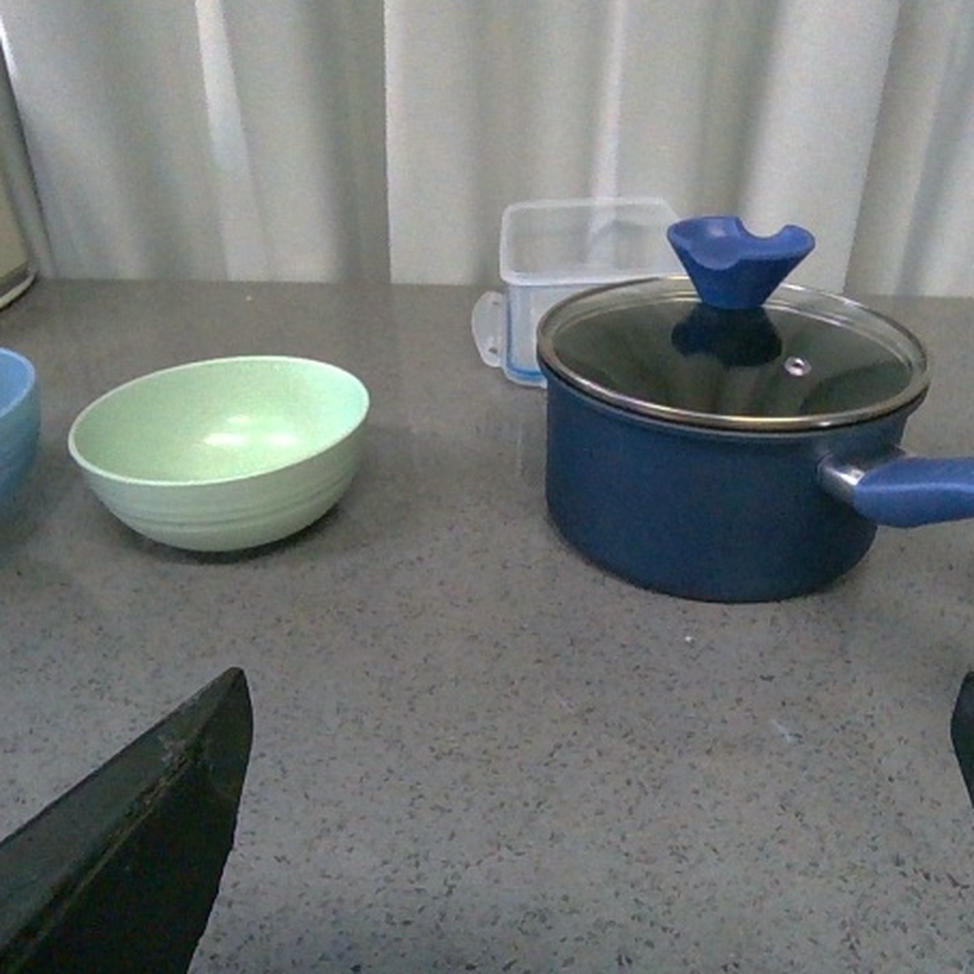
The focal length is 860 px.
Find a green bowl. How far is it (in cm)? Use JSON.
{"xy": [217, 453], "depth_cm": 45.3}
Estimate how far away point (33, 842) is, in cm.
7.1
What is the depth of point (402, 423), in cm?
52.1
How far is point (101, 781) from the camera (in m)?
0.078
